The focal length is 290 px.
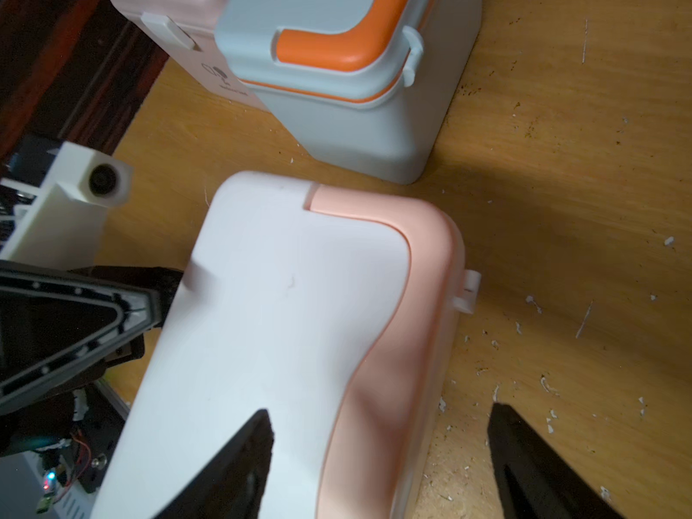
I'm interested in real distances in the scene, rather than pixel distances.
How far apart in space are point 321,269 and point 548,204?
0.227m

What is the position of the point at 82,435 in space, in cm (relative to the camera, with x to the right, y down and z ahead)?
(-32.0, 20.2, 39.5)

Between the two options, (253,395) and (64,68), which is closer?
(253,395)

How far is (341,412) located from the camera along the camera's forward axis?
0.121 metres

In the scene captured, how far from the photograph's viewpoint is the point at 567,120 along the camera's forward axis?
25.5cm

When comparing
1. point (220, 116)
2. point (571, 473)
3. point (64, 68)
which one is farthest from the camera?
point (64, 68)

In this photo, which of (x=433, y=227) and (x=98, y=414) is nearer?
(x=433, y=227)

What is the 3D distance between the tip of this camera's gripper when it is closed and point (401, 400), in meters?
0.025

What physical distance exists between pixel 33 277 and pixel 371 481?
0.565 feet

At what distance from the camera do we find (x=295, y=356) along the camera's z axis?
0.446 ft

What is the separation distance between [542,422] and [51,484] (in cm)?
53.8

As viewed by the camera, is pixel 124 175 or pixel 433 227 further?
pixel 124 175

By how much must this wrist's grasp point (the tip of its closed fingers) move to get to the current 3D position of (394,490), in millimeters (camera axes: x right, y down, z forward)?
(9, 34, 18)

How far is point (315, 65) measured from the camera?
19.3 centimetres

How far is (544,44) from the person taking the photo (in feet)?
0.927

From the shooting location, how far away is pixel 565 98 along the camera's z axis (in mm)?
260

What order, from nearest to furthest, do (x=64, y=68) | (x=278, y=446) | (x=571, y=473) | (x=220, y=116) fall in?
(x=571, y=473)
(x=278, y=446)
(x=220, y=116)
(x=64, y=68)

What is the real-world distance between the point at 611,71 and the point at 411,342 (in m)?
0.329

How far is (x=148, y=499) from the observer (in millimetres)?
154

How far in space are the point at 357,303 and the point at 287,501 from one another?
8.0 cm

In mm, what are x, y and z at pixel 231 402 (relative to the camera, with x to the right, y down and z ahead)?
(-53, 63, 145)

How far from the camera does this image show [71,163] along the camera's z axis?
18.7 centimetres

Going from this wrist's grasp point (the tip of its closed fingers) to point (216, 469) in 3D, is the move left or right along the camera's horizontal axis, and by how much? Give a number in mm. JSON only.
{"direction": "left", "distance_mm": 43}

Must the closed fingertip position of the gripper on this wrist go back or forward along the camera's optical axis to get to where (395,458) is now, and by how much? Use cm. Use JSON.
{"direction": "forward", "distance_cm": 1.9}

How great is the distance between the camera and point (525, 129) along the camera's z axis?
0.885ft

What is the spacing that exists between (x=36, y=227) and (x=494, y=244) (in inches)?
12.29

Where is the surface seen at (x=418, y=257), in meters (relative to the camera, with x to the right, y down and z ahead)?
(0.033, -0.001, 0.127)
